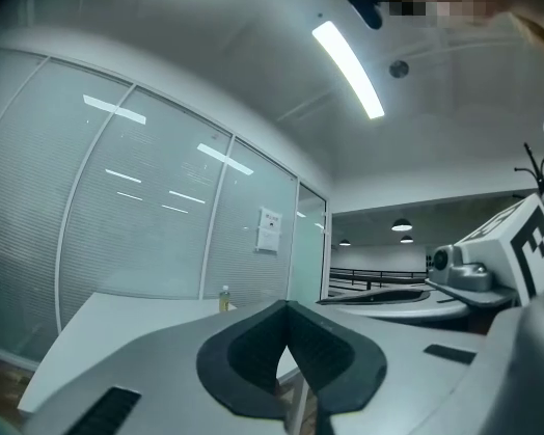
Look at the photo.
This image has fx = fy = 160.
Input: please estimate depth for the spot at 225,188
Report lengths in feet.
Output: 4.8
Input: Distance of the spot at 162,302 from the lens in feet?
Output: 2.9
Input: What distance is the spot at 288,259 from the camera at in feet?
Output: 6.3
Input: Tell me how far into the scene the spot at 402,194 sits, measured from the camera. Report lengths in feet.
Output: 6.5
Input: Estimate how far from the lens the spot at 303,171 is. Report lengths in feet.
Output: 7.8
